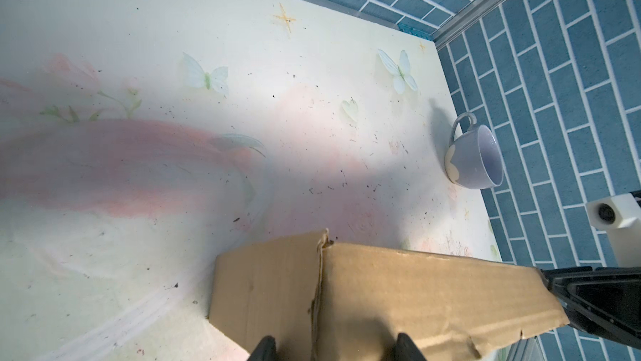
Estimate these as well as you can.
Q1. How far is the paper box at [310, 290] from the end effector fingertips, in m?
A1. 0.025 m

